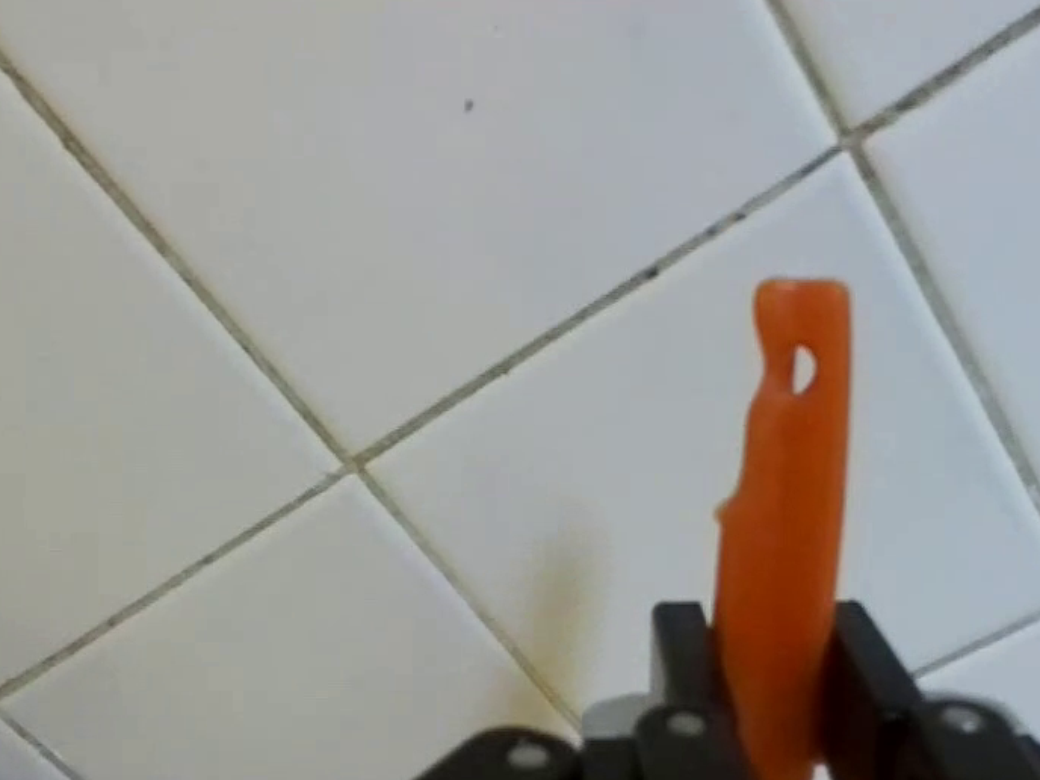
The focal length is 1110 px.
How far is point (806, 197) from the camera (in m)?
0.195
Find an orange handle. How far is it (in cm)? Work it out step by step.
Position in the image: (782, 508)
Endpoints: (720, 543), (837, 554)
Size in the image = √((837 - 720)² + (554 - 543)²) = 118 px
True size ≈ 1.7 cm
Distance from the camera = focal length × true size / size in the image = 1110 × 1.7 / 118 = 16.0 cm
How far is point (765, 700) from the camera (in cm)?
15.9
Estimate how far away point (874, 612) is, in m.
0.239
